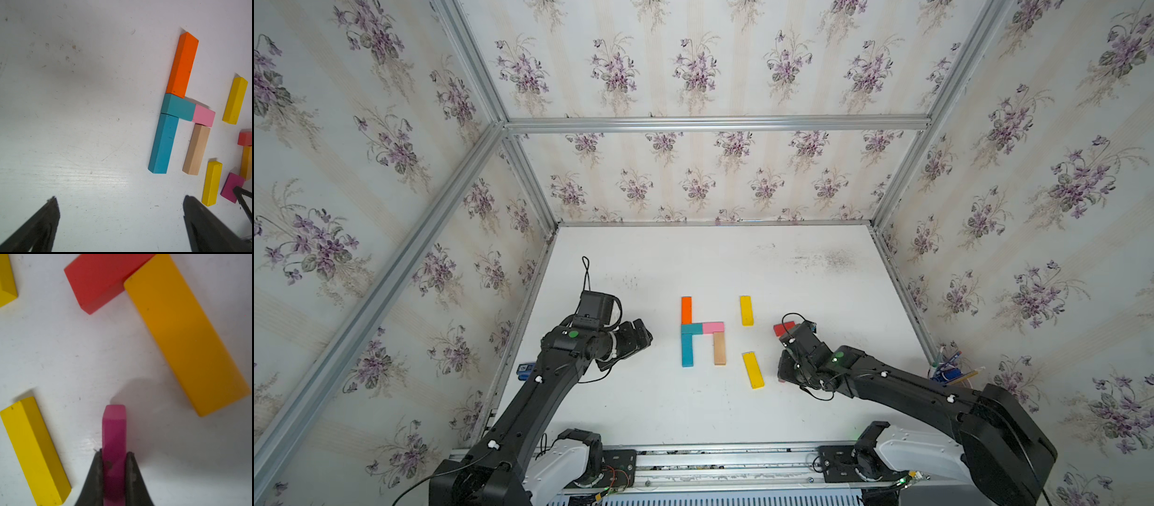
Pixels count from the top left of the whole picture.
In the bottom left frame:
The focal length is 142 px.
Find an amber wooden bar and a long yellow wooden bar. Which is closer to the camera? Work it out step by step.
Amber wooden bar: at (188, 334), depth ≈ 8.2 cm
Long yellow wooden bar: at (33, 450), depth ≈ 12.0 cm
Comparison: 8.2 < 12.0
Closer to the camera: amber wooden bar
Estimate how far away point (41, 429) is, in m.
0.12
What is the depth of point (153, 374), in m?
0.10
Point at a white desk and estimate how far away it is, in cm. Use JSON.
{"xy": [63, 358], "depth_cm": 11.8}
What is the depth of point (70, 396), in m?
0.12
